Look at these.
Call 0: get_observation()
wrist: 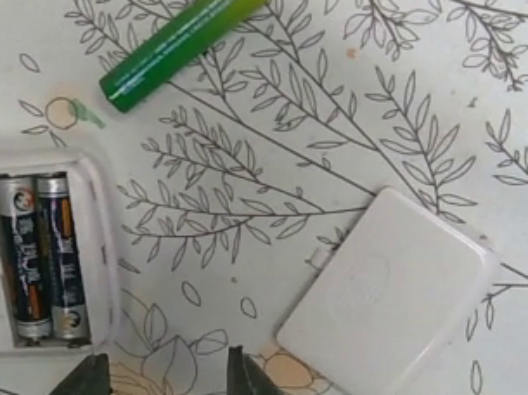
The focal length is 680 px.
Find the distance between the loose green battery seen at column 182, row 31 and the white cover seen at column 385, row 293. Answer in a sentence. From the loose green battery seen at column 182, row 31 to the white cover seen at column 385, row 293 it is 7.9 cm.
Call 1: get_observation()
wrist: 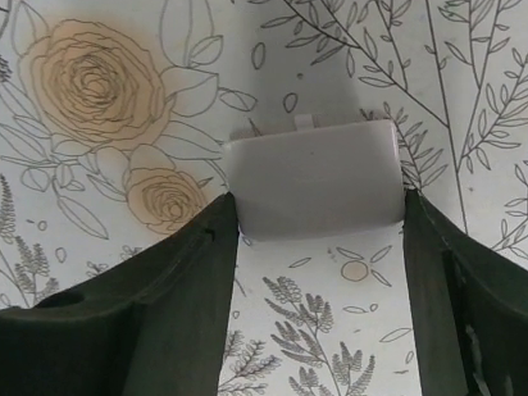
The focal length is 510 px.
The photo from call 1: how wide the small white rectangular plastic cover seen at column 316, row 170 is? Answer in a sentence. The true width of the small white rectangular plastic cover seen at column 316, row 170 is 4.9 cm.
